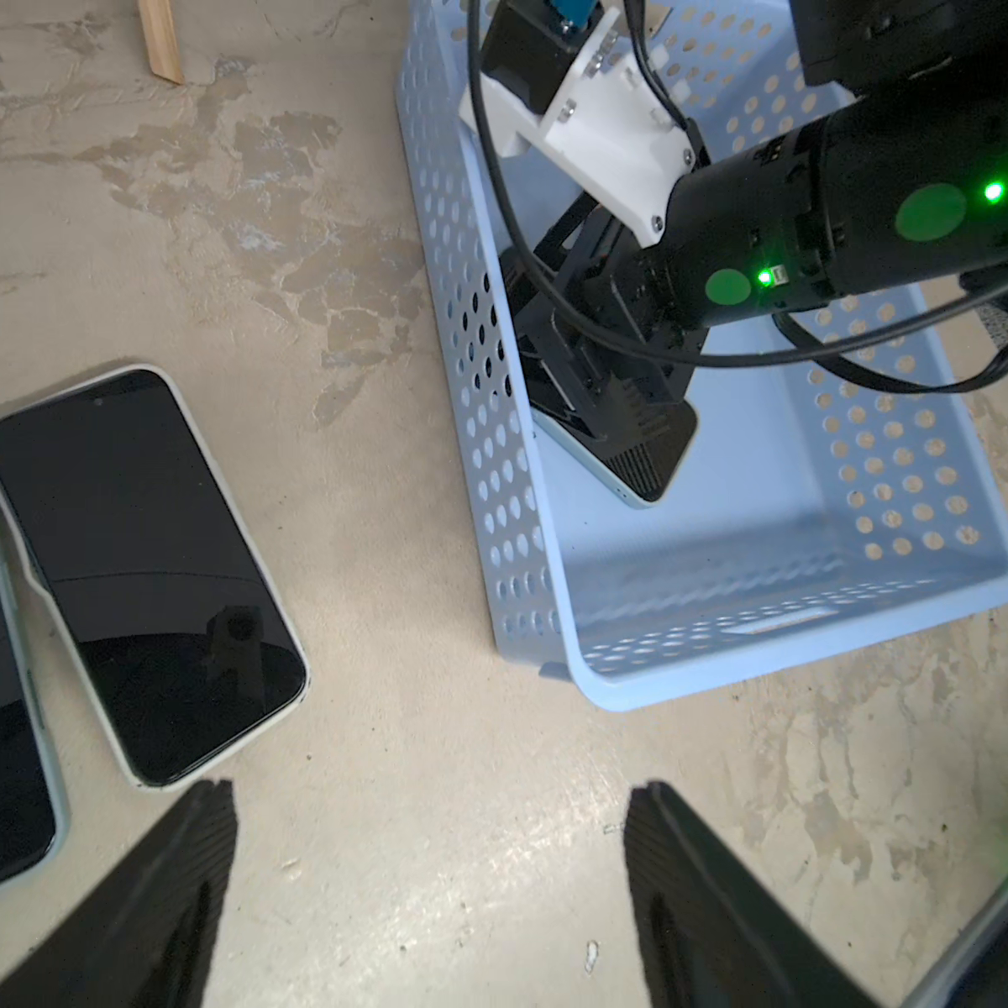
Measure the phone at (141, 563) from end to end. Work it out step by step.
Physical span: about 14.6 cm
Endpoints: (59, 394), (232, 749)
Span in the image = sqrt((232 - 59)^2 + (749 - 394)^2) = 395 px
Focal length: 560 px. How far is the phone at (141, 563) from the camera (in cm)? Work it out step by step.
Distance = focal length * physical span / span in the image = 560 * 14.6 / 395 = 20.7 cm
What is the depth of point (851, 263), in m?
0.172
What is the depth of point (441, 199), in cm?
27.0
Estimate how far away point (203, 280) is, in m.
0.266
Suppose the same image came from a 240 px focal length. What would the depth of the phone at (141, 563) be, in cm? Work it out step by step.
Distance = focal length * physical span / span in the image = 240 * 14.6 / 395 = 8.9 cm
